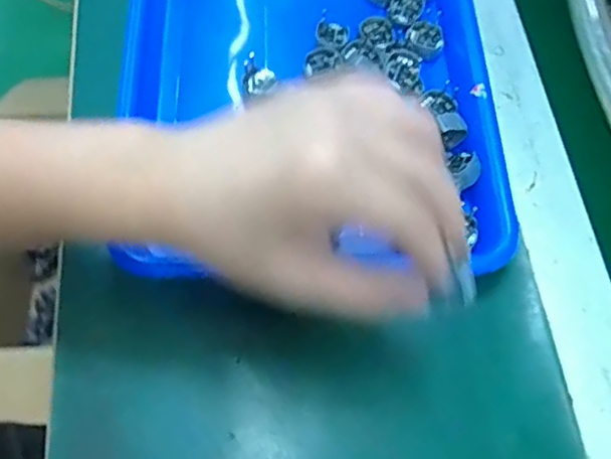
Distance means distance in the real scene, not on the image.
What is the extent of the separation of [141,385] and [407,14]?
331 millimetres

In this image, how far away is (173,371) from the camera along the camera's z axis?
1.226 ft

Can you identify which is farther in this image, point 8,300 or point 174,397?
point 8,300

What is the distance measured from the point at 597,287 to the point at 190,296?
0.26 meters

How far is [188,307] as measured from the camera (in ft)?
1.24

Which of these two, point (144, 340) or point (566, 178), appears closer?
point (144, 340)

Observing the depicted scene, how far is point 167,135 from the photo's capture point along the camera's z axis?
0.28 m

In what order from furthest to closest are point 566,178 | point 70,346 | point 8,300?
point 8,300, point 566,178, point 70,346

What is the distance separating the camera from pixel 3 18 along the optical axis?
5.945 feet

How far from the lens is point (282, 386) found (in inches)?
14.87

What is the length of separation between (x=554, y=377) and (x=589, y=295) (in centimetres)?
6.3

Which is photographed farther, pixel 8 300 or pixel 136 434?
pixel 8 300

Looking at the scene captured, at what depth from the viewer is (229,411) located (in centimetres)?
37.3

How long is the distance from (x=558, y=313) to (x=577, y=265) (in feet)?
0.12

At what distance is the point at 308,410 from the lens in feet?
1.22

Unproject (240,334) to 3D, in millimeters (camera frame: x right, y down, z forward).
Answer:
(-40, 65, 381)

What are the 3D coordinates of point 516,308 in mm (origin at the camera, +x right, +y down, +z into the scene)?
(132, 49, 384)

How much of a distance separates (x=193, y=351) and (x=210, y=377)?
19 mm

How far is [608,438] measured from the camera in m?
0.35

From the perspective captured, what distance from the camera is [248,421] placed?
1.221 ft

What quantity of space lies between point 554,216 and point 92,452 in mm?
326

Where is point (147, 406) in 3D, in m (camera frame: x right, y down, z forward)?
(-0.095, 0.105, 0.368)

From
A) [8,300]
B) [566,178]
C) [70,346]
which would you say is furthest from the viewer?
[8,300]
